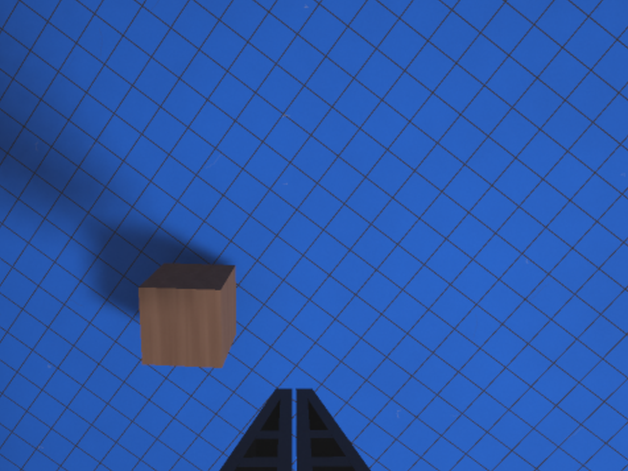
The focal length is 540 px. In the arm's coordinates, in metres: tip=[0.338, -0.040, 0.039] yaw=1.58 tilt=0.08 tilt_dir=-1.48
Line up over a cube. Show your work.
Cube: at (188, 314)
Spot straight below the gripper: (307, 306)
Gap right in the image ≈ -0.040 m
Gap up in the image ≈ 0.007 m
Image right, in the arm's axes = (cos(yaw), sin(yaw)) = (cos(1.58), sin(1.58)) = (-0.009, 1.000)
Image up, in the arm's axes = (-sin(yaw), cos(yaw)) = (-1.000, -0.009)
Move = gap right · image right + gap up · image up = -0.040 · (-0.009, 1.000) + 0.007 · (-1.000, -0.009) = (-0.007, -0.040) m
New position = tip + move = (0.338, -0.040) + (-0.007, -0.040) = (0.331, -0.080) m
Distance to move = √((-0.007)² + (-0.040)²) = 0.041 m
Lined up to begin with (within 0.02 m)? 0.041 ≥ 0.02, so no
